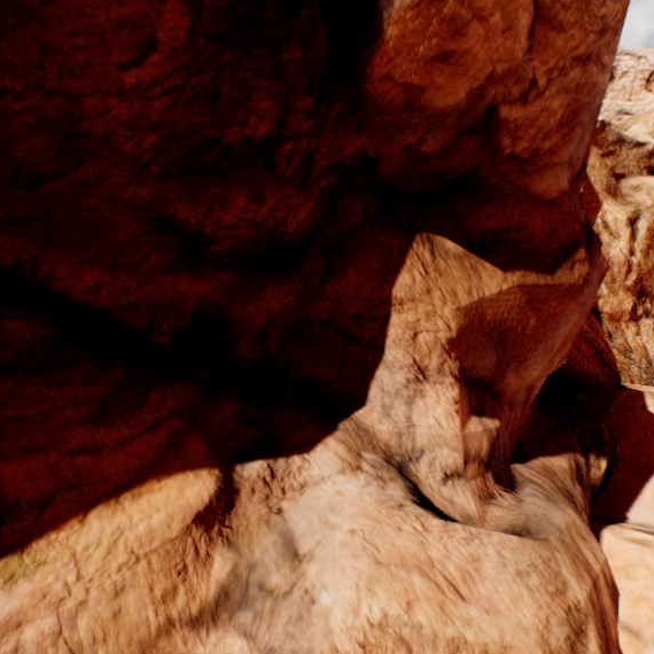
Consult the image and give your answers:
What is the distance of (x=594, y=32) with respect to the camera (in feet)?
13.1

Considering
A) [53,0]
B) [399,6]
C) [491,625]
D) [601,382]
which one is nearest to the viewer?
[491,625]

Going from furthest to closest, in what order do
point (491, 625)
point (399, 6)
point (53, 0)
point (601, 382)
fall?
1. point (601, 382)
2. point (399, 6)
3. point (53, 0)
4. point (491, 625)

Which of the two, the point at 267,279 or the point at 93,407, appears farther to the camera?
the point at 267,279

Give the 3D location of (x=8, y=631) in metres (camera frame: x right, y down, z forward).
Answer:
(-1.59, 1.53, 1.87)

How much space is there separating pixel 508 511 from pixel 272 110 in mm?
3988

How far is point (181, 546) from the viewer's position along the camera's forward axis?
226 centimetres

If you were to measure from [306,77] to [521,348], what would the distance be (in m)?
3.51

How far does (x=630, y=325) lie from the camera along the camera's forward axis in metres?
12.3

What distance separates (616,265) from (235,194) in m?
13.8

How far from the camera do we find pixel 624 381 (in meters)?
11.9

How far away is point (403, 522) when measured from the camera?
7.92ft

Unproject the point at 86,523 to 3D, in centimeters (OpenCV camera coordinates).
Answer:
(-140, 115, 219)

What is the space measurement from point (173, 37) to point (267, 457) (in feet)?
10.3

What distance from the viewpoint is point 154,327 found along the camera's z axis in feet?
9.53

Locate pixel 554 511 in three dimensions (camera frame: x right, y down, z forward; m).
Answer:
(1.99, 1.61, 3.12)

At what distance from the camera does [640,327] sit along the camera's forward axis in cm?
1241

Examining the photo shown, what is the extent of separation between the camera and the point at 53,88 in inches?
103

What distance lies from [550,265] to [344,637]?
407 cm

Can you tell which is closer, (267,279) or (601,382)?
(267,279)

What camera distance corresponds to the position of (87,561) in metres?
2.11

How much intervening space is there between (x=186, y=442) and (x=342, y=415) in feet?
3.97

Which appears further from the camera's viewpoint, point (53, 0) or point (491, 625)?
point (53, 0)
